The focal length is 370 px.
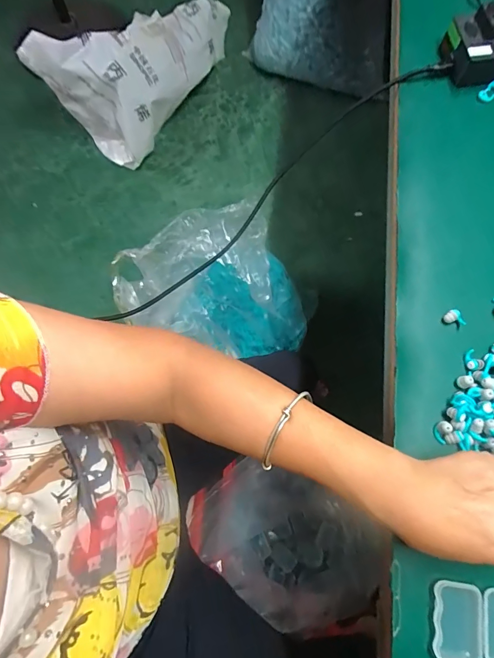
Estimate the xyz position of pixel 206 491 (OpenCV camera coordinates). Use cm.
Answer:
(-6.1, 25.0, 55.2)

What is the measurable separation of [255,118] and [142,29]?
42.3 centimetres

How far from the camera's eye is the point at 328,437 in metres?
0.27

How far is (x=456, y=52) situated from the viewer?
0.44 m

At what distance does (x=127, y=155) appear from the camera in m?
1.29

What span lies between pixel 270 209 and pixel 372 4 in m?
0.65

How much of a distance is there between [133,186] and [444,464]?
1.27 meters

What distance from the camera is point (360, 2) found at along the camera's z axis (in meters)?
1.13

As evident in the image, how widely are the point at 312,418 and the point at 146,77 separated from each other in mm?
1205

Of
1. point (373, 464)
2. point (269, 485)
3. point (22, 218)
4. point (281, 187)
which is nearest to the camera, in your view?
point (373, 464)

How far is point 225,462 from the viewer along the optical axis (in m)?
0.55

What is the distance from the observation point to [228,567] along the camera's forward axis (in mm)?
771

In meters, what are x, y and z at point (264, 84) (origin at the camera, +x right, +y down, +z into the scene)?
(0.064, -0.866, 1.362)

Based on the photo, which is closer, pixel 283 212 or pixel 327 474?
pixel 327 474

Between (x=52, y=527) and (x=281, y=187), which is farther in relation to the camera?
(x=281, y=187)

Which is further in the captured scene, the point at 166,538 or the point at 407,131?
the point at 407,131

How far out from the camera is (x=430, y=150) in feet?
1.37

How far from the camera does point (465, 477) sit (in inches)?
9.94

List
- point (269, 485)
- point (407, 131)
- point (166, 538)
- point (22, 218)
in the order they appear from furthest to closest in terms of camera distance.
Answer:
point (22, 218) > point (269, 485) > point (407, 131) > point (166, 538)

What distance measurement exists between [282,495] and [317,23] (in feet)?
4.45

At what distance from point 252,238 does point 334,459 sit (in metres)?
0.50

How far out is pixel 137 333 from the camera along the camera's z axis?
289 millimetres

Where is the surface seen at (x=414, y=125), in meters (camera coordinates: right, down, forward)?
(0.190, -0.230, 0.425)
